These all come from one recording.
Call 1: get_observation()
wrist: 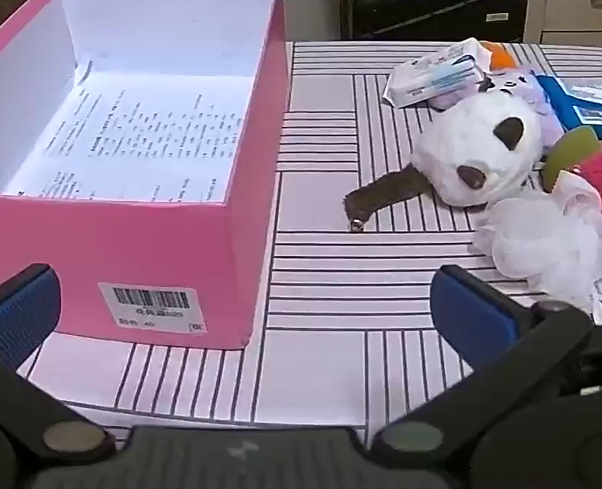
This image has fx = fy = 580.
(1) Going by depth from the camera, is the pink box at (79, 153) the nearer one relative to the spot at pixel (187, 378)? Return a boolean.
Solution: False
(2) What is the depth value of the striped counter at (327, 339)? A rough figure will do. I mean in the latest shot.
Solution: Maybe 0.31 meters.
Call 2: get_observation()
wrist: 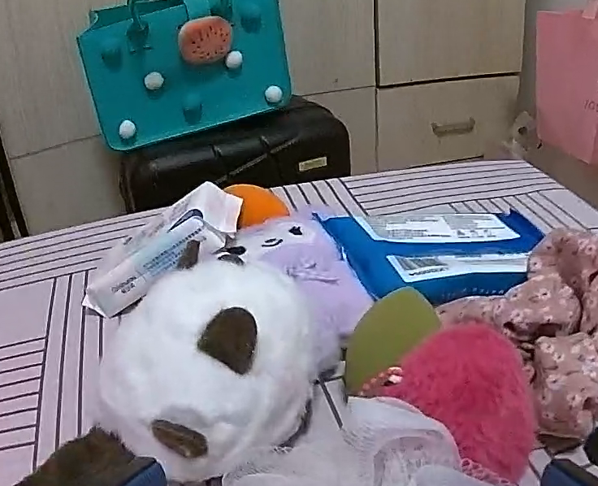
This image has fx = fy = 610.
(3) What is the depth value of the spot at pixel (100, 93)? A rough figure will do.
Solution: Roughly 0.83 meters from the viewpoint.
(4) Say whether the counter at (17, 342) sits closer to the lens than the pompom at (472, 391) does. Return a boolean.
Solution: False
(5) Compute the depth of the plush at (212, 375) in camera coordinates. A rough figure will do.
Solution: It's roughly 0.18 meters from the lens.
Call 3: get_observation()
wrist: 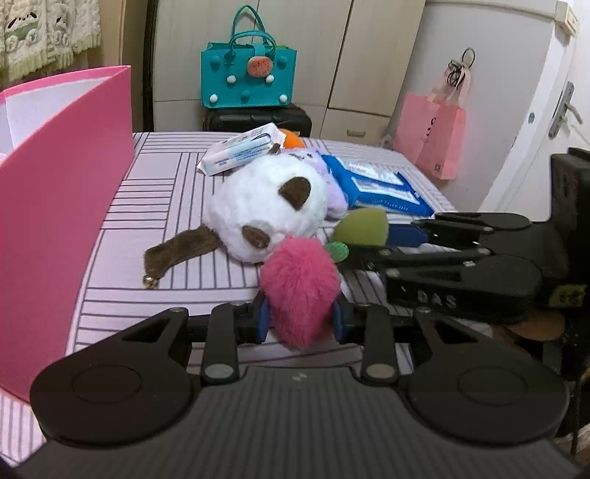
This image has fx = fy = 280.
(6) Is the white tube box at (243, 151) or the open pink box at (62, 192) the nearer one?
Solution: The open pink box is the nearer one.
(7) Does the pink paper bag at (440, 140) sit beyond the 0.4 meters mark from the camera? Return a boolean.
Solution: True
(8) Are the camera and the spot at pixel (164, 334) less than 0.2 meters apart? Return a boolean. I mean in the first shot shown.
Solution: False
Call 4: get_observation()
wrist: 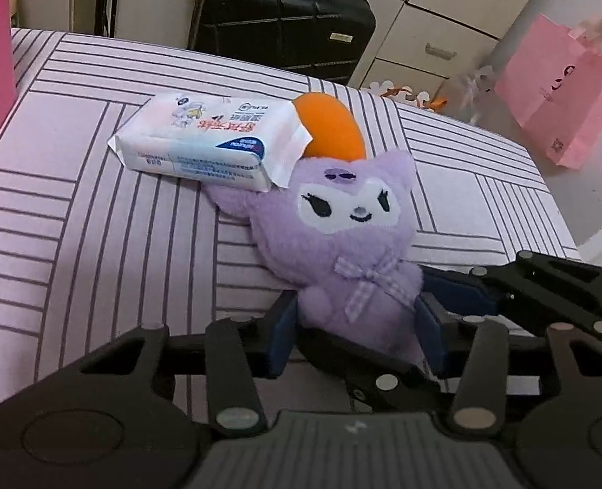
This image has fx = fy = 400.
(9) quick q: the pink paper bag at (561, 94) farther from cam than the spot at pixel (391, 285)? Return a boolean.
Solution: True
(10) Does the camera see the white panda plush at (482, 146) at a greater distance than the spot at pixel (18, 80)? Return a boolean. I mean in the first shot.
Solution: False
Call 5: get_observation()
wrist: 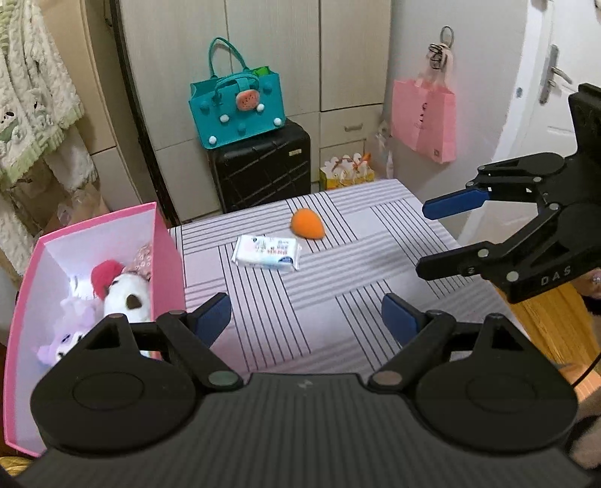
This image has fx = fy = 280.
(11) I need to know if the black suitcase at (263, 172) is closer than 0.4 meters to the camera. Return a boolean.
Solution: False
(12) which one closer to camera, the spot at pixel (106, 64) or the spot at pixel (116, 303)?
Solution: The spot at pixel (116, 303), I think.
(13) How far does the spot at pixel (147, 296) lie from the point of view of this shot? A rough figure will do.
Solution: That's 0.27 meters.
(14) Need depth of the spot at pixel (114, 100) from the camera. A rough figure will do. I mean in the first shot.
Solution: Roughly 0.48 meters from the viewpoint.
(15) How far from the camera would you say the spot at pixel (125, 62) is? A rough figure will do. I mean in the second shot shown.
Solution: The spot at pixel (125, 62) sits about 0.82 meters away.
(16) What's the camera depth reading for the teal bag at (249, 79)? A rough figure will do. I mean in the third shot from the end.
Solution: The depth is 0.75 meters.
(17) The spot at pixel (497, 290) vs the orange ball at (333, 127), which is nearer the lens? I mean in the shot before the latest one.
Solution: The spot at pixel (497, 290) is closer.
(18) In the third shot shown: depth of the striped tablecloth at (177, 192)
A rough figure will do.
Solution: Looks like 0.24 meters.
